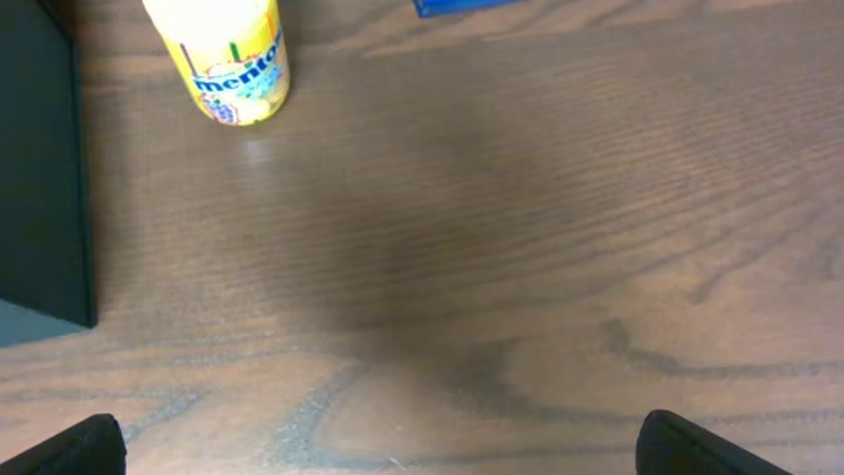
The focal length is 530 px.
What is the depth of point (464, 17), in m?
0.324
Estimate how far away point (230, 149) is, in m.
0.295
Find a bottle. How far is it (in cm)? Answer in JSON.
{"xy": [213, 13], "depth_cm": 21.8}
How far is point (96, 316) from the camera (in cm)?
26.6
